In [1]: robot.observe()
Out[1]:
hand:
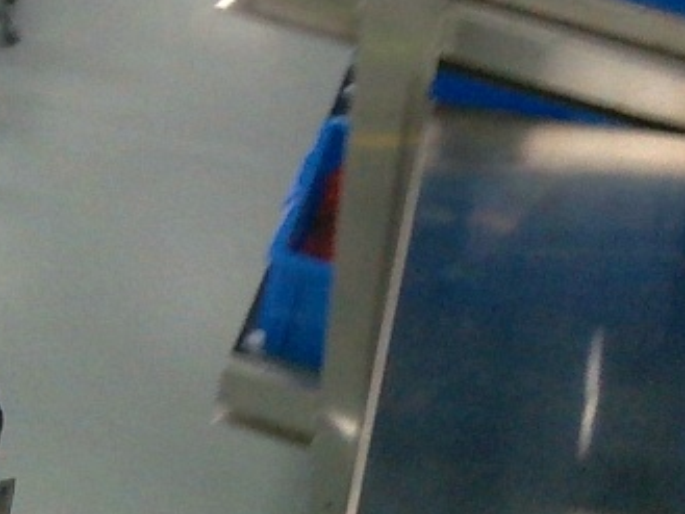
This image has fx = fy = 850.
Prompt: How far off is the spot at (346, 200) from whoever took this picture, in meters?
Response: 0.768 m.

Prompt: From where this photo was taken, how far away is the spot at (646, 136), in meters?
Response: 0.681 m.

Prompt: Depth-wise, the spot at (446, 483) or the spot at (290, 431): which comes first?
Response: The spot at (446, 483).

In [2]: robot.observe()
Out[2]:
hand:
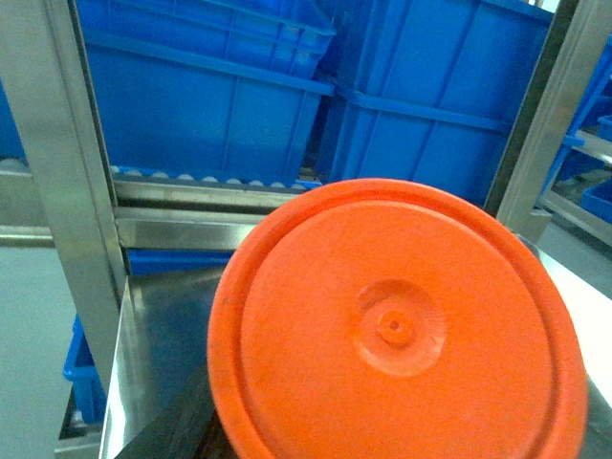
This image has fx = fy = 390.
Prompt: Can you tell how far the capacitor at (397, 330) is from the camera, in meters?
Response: 0.067 m.

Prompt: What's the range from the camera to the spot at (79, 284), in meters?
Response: 0.459 m.

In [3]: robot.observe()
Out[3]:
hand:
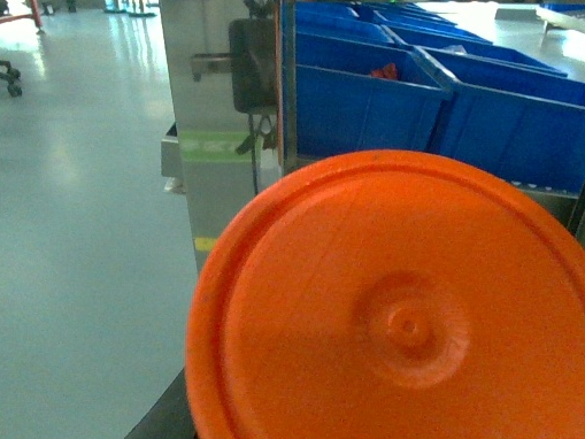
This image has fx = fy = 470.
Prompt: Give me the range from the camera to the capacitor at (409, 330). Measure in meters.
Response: 0.067 m.

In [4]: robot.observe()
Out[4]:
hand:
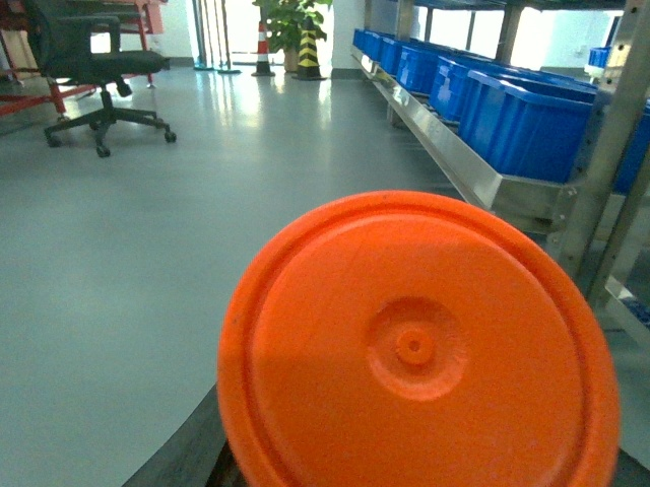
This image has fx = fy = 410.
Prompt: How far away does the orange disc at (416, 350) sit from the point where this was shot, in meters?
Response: 0.069 m.

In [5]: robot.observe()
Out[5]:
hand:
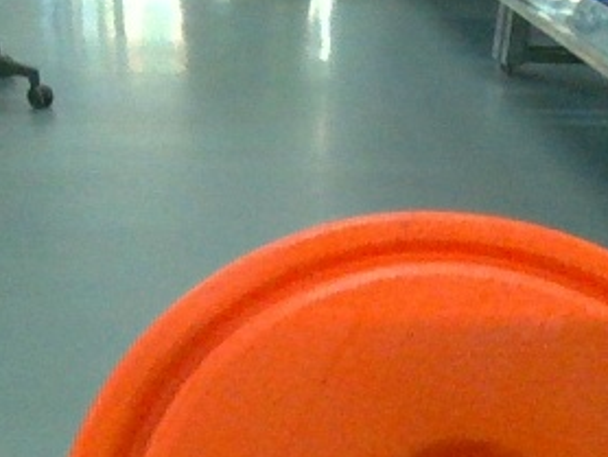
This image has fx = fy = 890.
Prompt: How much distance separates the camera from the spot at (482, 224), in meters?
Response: 0.069 m.

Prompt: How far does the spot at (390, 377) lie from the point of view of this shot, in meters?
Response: 0.066 m.

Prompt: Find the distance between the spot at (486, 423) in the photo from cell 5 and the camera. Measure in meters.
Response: 0.066 m.

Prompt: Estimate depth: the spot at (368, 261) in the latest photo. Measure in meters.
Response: 0.067 m.

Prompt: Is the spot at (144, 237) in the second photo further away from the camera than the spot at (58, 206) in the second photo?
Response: Yes.

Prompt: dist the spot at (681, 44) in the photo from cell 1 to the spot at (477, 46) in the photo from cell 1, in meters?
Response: 0.169 m.

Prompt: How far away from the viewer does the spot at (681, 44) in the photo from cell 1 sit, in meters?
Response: 0.697 m.

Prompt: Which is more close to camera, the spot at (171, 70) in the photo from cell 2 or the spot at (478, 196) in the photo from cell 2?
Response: The spot at (171, 70) in the photo from cell 2.

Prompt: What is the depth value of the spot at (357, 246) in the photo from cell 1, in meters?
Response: 0.798 m.

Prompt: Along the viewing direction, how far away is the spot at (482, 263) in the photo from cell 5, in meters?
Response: 0.067 m.

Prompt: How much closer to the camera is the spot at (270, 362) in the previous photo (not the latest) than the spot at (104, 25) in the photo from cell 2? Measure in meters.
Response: 0.390 m.

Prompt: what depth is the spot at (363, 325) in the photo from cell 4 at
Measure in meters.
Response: 0.070 m.

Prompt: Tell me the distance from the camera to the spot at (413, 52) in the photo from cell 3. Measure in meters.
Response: 1.085 m.

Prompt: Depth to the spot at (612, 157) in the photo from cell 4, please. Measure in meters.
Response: 0.708 m.

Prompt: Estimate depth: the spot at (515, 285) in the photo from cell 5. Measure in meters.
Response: 0.067 m.

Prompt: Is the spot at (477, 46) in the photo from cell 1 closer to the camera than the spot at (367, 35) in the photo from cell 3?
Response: Yes.

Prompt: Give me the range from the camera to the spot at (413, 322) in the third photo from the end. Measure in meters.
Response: 0.067 m.

